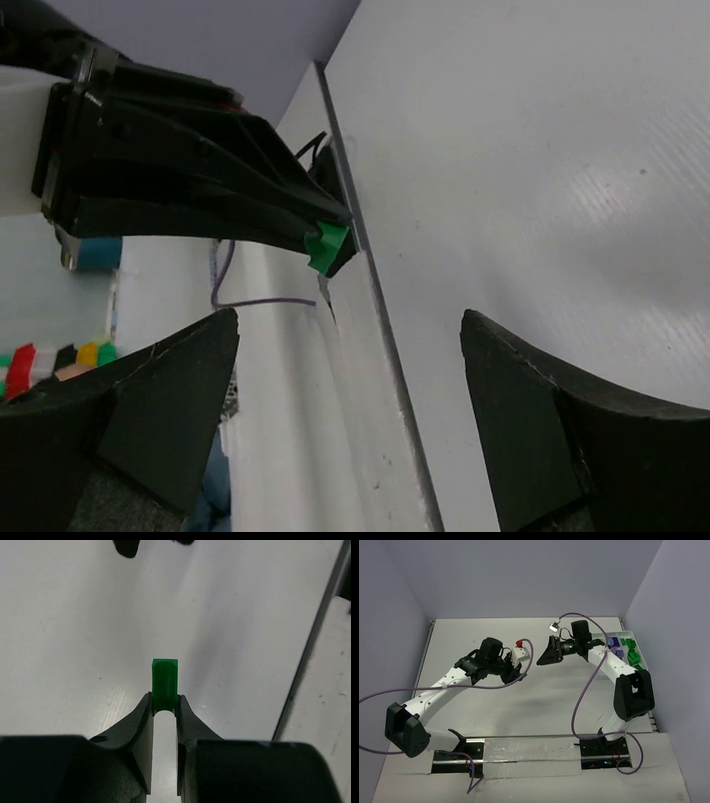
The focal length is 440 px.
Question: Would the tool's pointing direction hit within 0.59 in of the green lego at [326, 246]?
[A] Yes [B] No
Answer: B

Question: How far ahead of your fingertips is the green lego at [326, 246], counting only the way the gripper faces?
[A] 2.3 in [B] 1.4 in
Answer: A

